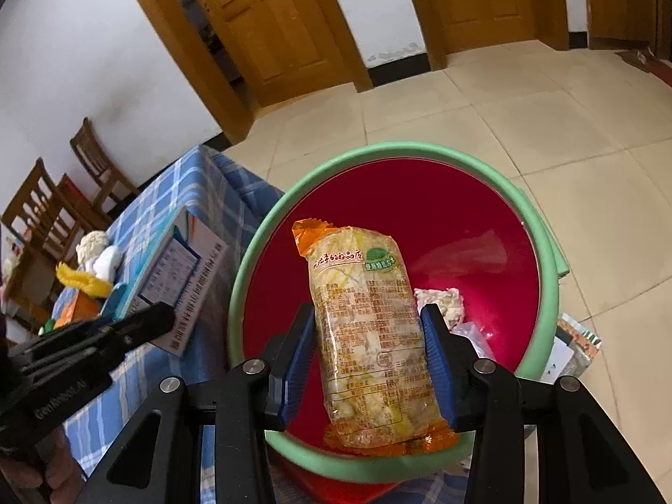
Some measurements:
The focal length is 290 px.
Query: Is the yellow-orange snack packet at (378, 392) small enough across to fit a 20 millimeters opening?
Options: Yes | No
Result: No
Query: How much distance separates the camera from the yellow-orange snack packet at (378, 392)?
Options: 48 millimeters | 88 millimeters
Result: 88 millimeters
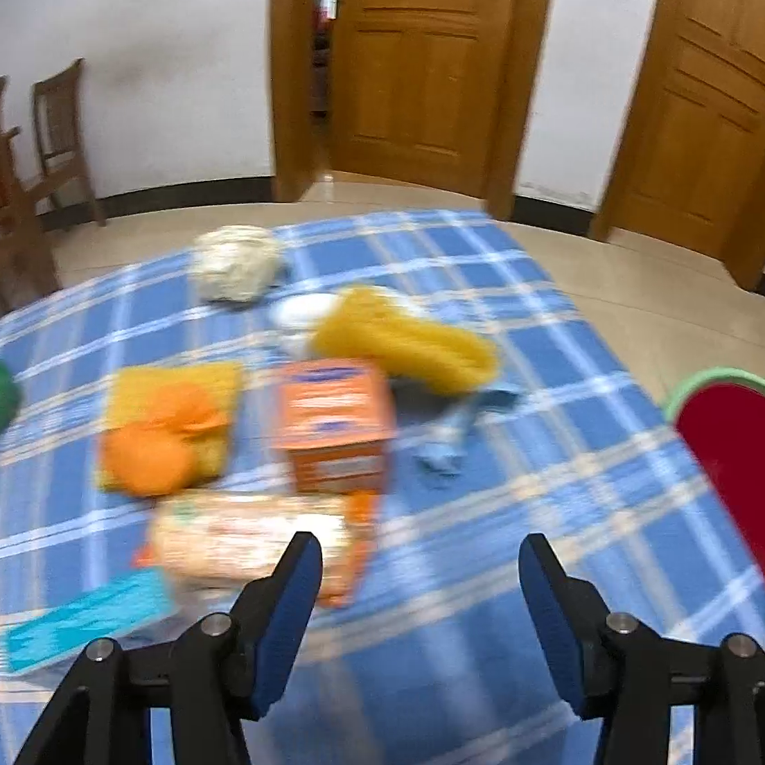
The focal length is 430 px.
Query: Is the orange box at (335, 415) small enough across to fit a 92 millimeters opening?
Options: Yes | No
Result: Yes
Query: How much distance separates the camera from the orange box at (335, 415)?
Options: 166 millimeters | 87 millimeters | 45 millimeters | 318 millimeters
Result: 166 millimeters
